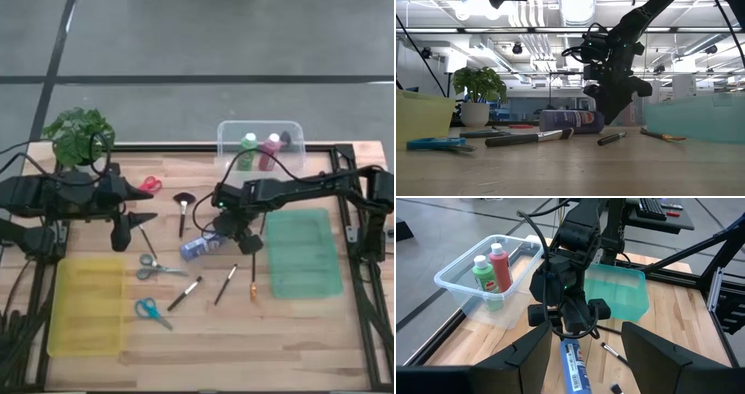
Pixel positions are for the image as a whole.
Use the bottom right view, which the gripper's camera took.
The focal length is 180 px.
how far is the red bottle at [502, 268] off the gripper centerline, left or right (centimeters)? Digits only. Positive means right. -20.1
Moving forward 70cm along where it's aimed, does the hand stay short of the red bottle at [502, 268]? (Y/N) N.
